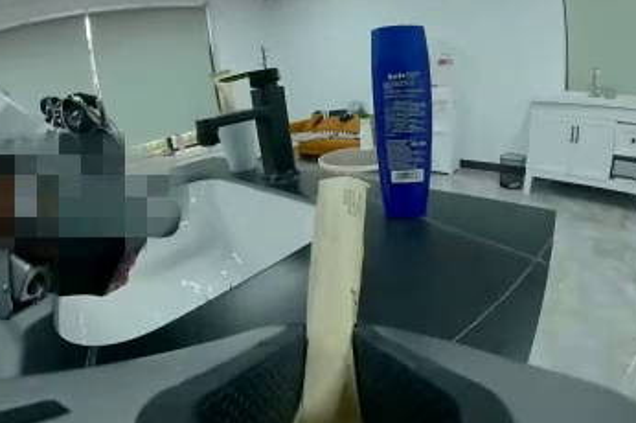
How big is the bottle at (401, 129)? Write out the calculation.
Actual size ≈ 18.3 cm
Opposite edges: (401, 26), (401, 217)
Size in the image = 217 - 26 = 191 px
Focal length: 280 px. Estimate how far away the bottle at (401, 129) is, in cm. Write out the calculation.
Distance from the camera = focal length * actual size / size in the image = 280 * 18.3 / 191 = 26.8 cm
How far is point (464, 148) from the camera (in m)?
2.857
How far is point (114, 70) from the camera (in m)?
3.074
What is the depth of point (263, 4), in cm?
410.5
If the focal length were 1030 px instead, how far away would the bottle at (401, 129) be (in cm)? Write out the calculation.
Distance from the camera = focal length * actual size / size in the image = 1030 * 18.3 / 191 = 98.7 cm
